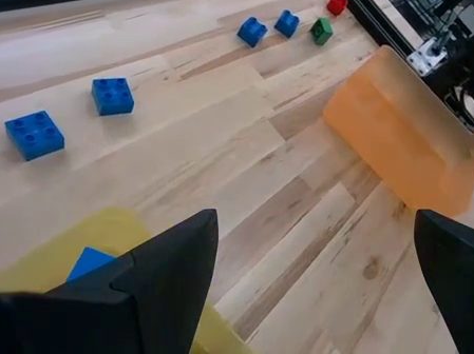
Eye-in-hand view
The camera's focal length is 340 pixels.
I'm aiming for the blue studded block at (251,32): left or right from here? Return JSON.
Answer: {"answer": "left"}
Where does the blue studded block at (251,32) lie vertically with respect to the gripper's line of approach, according to the wrist camera? Use centimetres. Return JSON. Count down as positive.
Answer: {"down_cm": -7.1}
how far is the blue studded block at (251,32) in front of gripper along the direction its pointing
Use centimetres. Return JSON.
Answer: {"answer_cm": 43.8}
